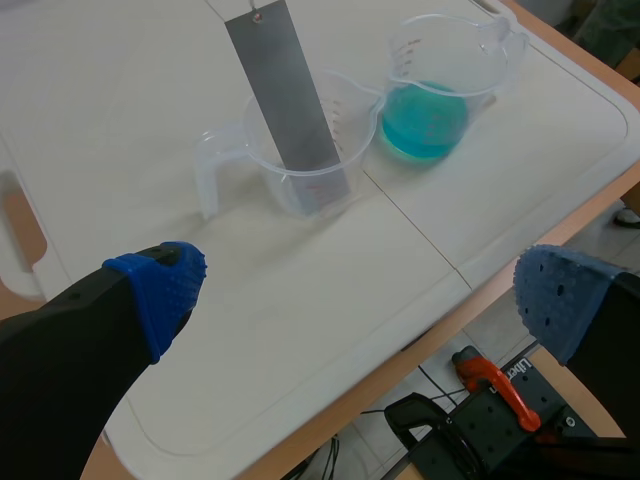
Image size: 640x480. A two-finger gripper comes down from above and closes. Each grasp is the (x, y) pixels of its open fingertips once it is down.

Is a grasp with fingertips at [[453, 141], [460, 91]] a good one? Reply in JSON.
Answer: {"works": true}

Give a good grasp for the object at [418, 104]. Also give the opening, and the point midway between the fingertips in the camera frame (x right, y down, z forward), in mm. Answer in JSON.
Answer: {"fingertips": [[380, 100], [485, 120]], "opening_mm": 85, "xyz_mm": [87, -111, 313]}

